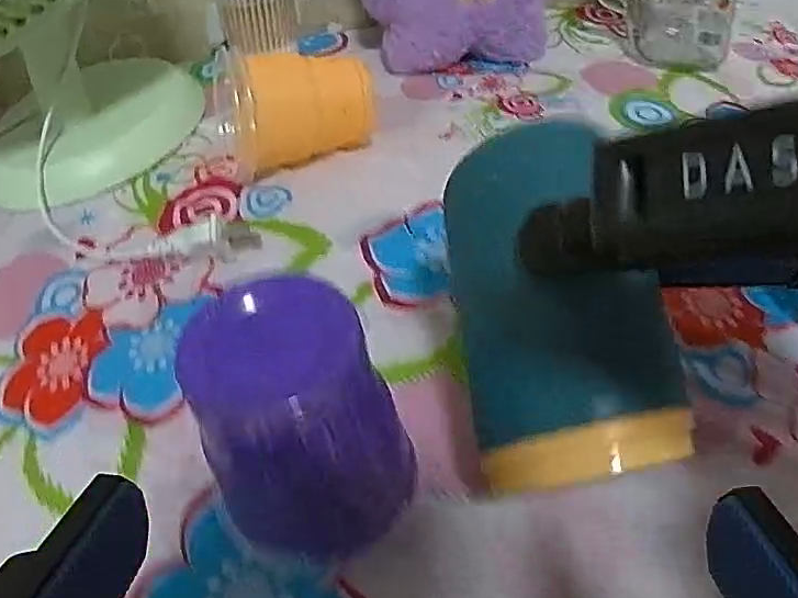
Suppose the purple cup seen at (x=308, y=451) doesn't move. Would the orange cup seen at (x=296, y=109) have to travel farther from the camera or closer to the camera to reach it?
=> closer
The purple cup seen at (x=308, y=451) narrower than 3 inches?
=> yes
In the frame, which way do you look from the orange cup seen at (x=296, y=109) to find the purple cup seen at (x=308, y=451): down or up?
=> down
